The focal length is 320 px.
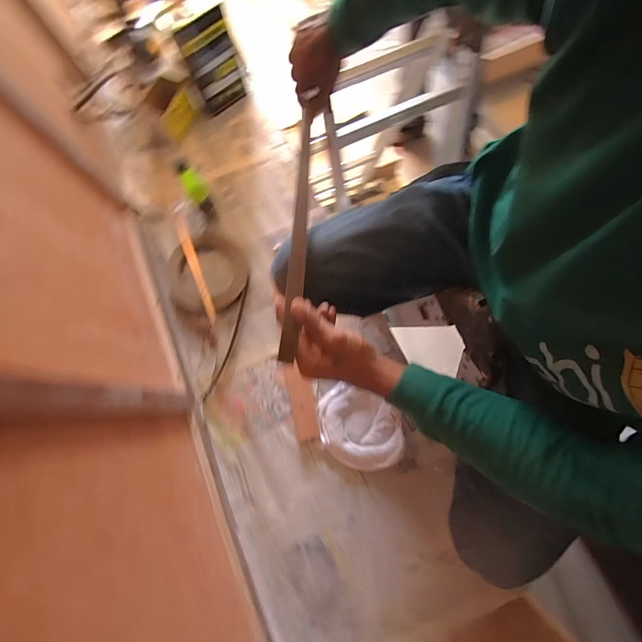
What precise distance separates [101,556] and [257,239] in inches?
27.83

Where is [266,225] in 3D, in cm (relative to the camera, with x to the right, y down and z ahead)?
(-14.9, -26.1, 88.1)

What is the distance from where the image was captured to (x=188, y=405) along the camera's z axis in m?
0.734

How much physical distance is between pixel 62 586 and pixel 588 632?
1856mm

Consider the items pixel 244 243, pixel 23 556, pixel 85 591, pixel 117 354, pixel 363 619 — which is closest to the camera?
pixel 23 556

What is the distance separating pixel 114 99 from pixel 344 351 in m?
1.114

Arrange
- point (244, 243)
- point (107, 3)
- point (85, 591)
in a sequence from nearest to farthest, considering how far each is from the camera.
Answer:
point (85, 591), point (244, 243), point (107, 3)

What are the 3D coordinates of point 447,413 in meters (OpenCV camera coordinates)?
(0.140, 0.102, 0.358)

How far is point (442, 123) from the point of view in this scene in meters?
1.589

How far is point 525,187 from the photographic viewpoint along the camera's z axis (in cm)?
28.1

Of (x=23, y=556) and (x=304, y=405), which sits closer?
(x=23, y=556)

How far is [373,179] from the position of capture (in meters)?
1.686

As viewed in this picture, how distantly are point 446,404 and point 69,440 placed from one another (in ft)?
1.508

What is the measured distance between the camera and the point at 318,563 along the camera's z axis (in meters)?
0.662

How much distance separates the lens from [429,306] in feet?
1.809

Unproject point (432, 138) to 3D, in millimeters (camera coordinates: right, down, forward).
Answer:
(577, -949, 1658)

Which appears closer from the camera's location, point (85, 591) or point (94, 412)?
point (85, 591)

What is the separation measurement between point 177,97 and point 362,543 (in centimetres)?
121.7

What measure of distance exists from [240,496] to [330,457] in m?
0.205

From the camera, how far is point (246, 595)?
0.637 m

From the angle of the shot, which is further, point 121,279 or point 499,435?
point 121,279

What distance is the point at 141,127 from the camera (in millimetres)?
959

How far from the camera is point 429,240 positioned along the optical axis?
1.425 feet
